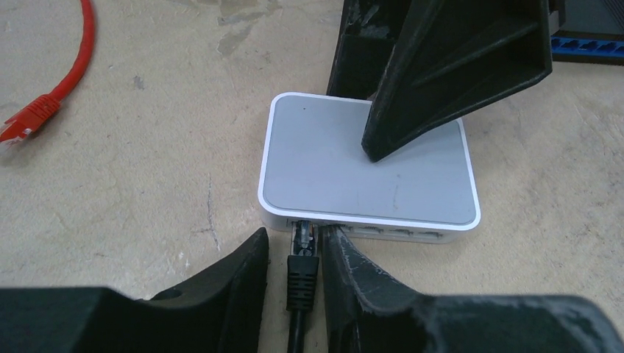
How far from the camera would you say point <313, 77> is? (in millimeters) Maybe 202 mm.
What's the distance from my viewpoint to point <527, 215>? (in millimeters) Depth: 175 mm.
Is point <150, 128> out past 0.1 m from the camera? yes
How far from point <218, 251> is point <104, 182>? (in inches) I get 2.7 in.
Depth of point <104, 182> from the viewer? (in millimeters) Around 156 mm.
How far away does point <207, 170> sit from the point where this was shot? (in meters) 0.165 m from the camera.
